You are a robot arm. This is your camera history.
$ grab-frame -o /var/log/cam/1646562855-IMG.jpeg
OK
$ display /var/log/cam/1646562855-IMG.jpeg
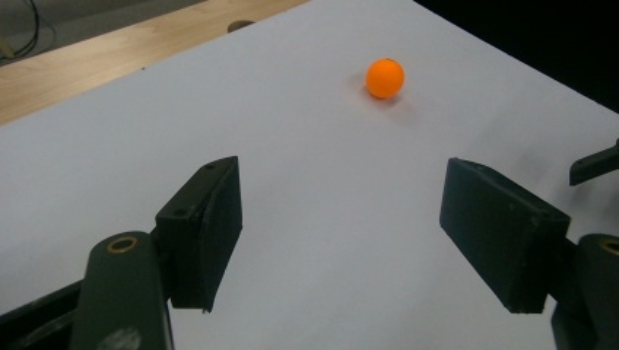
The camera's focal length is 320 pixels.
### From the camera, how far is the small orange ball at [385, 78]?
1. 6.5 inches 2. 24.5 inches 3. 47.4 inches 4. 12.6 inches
4

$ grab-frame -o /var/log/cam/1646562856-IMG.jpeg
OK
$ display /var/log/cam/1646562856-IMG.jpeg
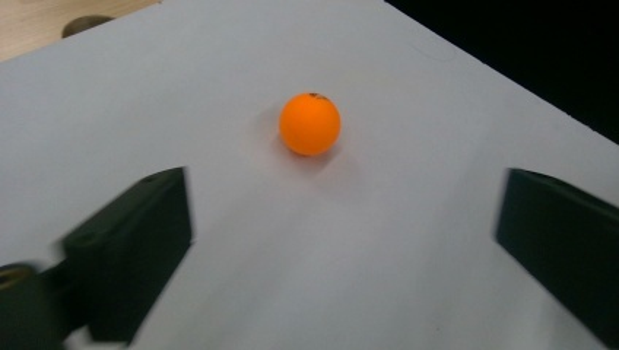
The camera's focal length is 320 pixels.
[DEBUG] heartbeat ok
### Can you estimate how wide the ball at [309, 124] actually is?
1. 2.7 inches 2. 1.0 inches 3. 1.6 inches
3

